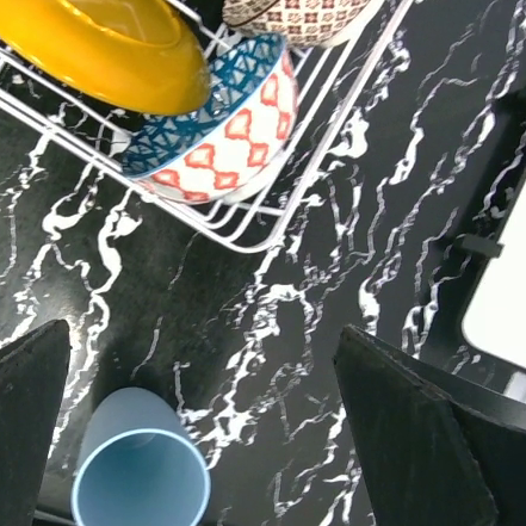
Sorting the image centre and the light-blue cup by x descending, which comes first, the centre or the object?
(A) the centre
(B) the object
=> (A)
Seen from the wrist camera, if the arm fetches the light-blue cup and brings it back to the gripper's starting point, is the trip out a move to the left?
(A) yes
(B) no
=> (A)
